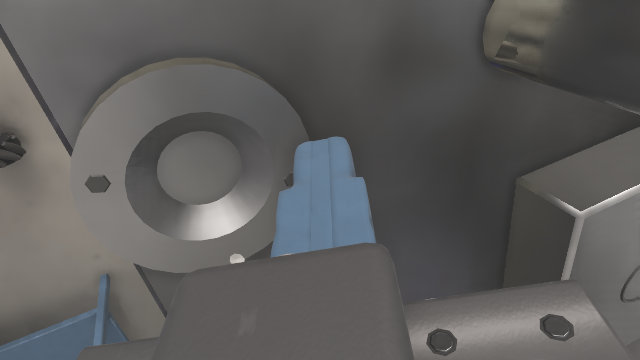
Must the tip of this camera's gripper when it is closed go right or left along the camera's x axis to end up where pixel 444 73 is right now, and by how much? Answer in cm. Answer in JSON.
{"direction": "right", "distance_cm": 6.1}

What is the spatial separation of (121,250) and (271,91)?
0.298ft

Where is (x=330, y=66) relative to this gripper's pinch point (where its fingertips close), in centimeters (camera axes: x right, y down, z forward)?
(0.2, -4.7, 2.1)

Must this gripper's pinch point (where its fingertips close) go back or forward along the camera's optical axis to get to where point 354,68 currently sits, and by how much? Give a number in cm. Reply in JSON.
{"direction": "forward", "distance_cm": 2.6}

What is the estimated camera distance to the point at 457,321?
6.7 cm

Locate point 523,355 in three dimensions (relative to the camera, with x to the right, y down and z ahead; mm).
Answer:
(31, 26, 60)

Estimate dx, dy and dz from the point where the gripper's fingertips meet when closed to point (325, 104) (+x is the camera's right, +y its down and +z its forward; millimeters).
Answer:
(0, -31, 29)

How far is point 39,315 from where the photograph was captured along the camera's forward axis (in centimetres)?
114.2

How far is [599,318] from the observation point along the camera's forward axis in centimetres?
6.2

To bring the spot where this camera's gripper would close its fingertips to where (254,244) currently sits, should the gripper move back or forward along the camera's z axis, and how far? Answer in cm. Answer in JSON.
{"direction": "forward", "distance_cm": 3.3}

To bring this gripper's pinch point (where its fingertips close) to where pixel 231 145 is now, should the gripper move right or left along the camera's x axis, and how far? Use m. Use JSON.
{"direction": "left", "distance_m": 0.042}

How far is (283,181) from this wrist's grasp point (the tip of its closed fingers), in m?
0.030

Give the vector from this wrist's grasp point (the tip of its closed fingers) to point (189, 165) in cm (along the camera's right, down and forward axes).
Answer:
(-5.9, -0.2, 1.4)

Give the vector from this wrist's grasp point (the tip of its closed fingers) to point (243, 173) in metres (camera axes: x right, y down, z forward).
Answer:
(-0.038, 0.001, 0.025)

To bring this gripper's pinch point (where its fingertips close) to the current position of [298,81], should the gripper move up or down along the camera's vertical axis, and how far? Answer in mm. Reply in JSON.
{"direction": "up", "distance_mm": 39}

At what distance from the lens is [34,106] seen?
2.958ft

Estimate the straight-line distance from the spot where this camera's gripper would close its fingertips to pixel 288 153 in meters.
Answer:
0.025

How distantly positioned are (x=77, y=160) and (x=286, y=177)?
8.1 centimetres

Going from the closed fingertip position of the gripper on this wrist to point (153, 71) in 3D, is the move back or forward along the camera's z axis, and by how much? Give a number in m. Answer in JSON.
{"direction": "back", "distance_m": 0.019}

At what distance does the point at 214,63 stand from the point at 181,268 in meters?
0.093
